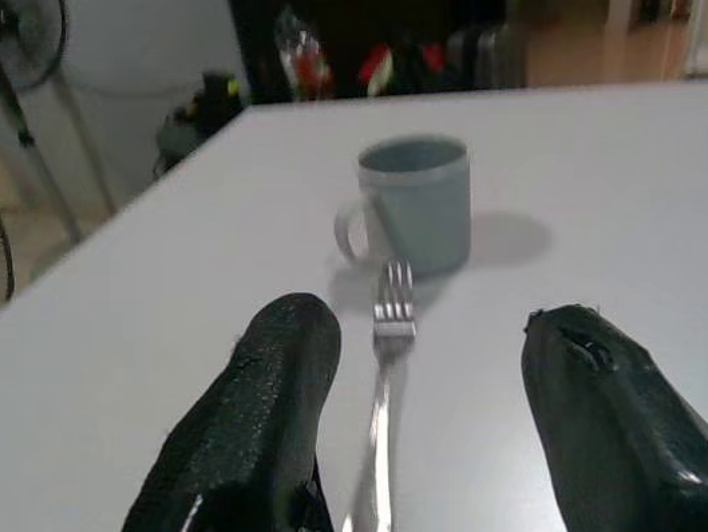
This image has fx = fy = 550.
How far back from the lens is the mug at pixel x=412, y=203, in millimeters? 338 mm
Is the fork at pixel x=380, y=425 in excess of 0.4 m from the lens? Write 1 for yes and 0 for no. 0
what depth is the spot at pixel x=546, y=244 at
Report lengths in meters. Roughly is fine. 0.38 m
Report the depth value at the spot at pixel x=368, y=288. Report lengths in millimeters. 370 mm
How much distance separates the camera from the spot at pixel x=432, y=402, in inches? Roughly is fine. 11 in
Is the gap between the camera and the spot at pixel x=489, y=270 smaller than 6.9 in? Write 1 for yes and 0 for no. 0
